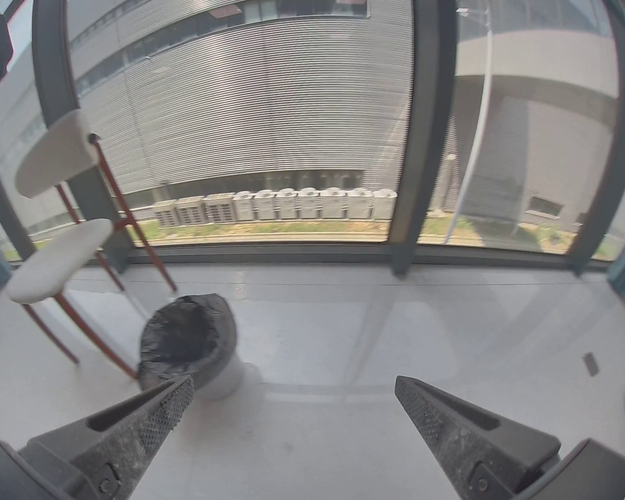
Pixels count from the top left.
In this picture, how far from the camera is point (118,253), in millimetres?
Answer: Depth: 916 millimetres.
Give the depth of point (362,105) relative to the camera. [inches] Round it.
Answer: It's about 27 inches away.
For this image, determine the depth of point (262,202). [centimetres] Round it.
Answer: 89 centimetres.
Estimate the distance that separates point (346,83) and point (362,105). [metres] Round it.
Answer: About 0.09 metres.
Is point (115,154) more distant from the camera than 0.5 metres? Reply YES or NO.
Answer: YES
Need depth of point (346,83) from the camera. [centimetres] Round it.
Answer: Looks like 63 centimetres.
